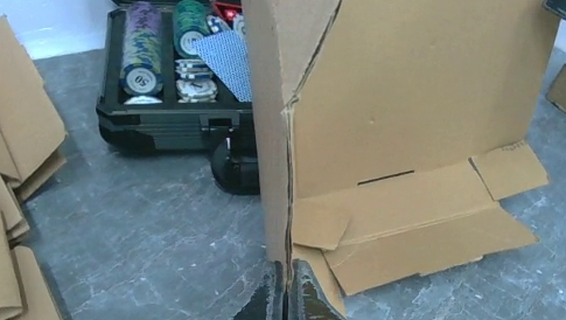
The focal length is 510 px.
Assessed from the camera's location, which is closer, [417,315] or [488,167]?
[417,315]

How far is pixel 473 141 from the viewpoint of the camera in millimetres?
479

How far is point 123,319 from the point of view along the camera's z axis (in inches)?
14.16

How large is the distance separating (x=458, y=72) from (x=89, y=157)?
13.40 inches

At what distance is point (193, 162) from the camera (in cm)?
49.0

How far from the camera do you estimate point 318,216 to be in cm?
43.0

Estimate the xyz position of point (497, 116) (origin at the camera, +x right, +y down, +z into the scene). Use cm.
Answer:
(20.0, -4.0, 47.1)

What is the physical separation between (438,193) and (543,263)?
0.376 feet

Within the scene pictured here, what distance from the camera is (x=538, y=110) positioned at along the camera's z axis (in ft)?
2.104

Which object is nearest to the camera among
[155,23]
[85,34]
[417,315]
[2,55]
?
[417,315]

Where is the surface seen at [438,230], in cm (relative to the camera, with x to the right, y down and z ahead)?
(13.7, 6.2, 43.7)

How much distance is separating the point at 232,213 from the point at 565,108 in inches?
18.30

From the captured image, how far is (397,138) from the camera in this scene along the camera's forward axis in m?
0.441

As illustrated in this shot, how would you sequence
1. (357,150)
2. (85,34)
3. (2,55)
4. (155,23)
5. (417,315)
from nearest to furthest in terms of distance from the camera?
(417,315) → (357,150) → (2,55) → (155,23) → (85,34)

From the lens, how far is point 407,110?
42.7cm

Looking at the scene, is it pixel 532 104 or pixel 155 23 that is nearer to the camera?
pixel 532 104

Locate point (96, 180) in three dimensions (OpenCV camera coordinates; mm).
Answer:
(-169, 19, 460)

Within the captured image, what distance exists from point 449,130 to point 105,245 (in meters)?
0.315

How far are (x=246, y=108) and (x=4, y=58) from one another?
22.3cm

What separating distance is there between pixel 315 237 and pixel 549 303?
8.21 inches

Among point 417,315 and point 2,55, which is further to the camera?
point 2,55

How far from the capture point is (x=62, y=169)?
46.5 cm

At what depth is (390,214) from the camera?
44.5 cm
